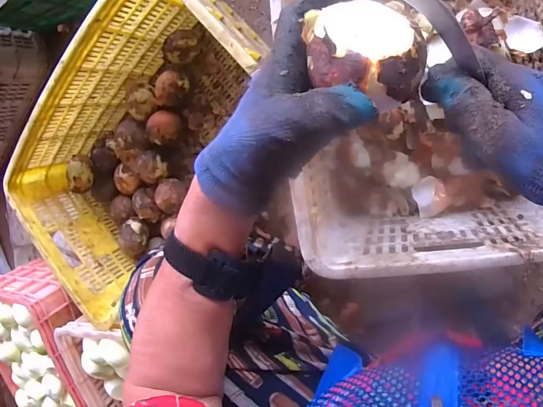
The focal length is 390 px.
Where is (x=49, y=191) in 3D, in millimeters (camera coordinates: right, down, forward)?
(-486, -21, 744)

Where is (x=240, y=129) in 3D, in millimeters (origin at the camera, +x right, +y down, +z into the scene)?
(-20, -44, 235)

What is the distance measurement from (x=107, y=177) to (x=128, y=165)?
68 millimetres

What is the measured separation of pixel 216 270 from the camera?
0.277 meters

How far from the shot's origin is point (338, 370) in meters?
0.334

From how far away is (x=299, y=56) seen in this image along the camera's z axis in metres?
0.235

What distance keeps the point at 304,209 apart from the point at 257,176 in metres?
0.197

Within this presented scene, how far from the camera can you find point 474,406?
0.692ft

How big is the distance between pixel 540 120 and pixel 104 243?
78.5 cm

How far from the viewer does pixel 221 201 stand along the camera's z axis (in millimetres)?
263

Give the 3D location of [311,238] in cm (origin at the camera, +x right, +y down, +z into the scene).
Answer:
(4.6, 4.0, 44.8)

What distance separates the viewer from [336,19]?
223 mm

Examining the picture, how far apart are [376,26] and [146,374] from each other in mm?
301

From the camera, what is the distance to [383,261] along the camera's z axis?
1.423ft

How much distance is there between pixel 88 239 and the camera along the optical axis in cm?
73.9

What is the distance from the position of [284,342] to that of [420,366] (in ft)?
0.500

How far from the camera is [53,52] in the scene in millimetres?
871

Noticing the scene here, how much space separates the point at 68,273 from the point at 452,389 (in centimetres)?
65.4
